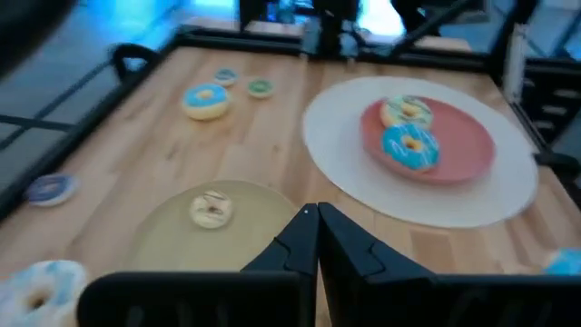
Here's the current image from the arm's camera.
Does the blue donut at (410, 143) come in wider than 6 cm?
[1] No
[2] Yes
[2]
The spot occupied by the tan plate at (174, 245) is where the blue donut at (410, 143) needs to end up; what move in the camera's left/right, up/down and forward/back directions gets it there?
[1] 30 cm right, 12 cm up and 9 cm back
[2] 30 cm right, 12 cm down and 9 cm back
[3] 30 cm left, 12 cm up and 9 cm back
[4] 30 cm left, 12 cm down and 9 cm back
[4]
How does the tiny cream donut at (206, 100) compare with the tan plate at (174, 245) in distance from the camera? Choose farther or closer.
[1] farther
[2] closer
[1]
Estimate the width of the tiny cream donut at (206, 100): is it below 5.2 cm?
[1] Yes
[2] No
[2]
